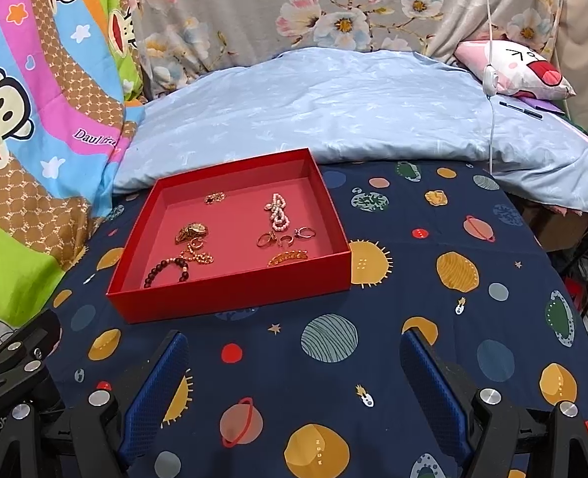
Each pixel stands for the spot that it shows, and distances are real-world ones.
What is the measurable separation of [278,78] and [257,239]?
0.79 m

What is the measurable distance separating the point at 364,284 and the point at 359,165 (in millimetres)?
251

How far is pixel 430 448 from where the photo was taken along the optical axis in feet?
0.55

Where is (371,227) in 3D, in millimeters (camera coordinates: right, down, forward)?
(92, -14, 363)

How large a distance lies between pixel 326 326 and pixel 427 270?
0.406 ft

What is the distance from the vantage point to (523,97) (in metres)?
0.73

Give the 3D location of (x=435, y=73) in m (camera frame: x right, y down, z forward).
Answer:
(0.501, -0.596, 0.906)

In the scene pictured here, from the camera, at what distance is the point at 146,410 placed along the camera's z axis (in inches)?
2.79

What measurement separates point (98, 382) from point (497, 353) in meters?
0.38

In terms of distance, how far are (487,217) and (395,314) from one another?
0.21 metres

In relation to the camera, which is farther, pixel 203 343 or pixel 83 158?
pixel 83 158

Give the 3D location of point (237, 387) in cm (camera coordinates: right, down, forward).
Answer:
(-4.7, 12.2, 23.0)

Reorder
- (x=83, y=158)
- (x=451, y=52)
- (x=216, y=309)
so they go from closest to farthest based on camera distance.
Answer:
(x=216, y=309) < (x=83, y=158) < (x=451, y=52)

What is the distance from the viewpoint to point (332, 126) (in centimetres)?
54.2

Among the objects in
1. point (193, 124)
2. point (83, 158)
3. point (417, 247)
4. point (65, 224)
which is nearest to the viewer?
point (417, 247)

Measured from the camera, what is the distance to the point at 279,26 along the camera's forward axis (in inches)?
38.34

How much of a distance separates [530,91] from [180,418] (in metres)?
1.21

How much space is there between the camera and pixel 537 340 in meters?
0.21

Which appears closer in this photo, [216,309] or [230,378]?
[230,378]

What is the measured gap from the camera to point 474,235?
33.3 centimetres

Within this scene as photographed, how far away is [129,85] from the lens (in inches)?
33.23

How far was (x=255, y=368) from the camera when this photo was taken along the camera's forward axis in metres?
0.24

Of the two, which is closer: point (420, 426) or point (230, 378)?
point (420, 426)
